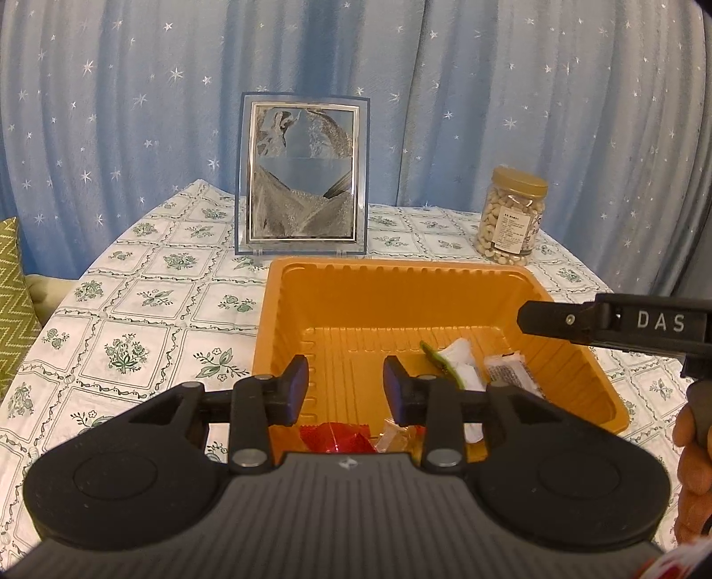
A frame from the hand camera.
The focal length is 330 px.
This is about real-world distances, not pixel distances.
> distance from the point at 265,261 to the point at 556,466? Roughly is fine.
405 mm.
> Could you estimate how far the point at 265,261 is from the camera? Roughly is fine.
421 mm.
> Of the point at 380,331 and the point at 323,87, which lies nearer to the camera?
The point at 380,331.
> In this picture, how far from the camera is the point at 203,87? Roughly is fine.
538 mm.
